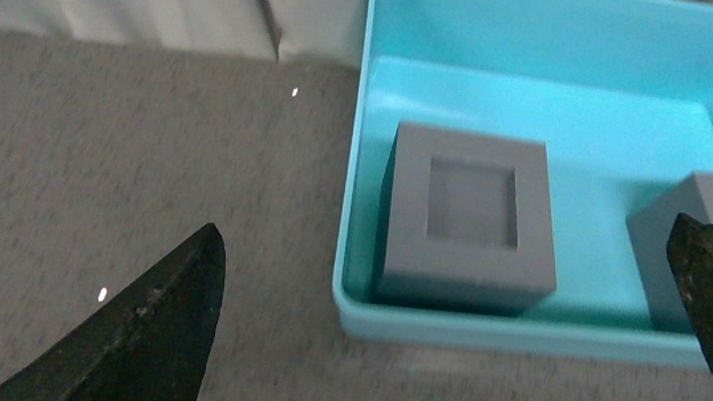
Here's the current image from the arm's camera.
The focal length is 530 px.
Operator: Should the camera pan left to bring the box at <645, 90> to the centre of the shot?
Robot: no
Operator: Starting at the middle of the photo, does the path to the square-recess cube at <465, 227> head towards or away from the left border?
Robot: away from
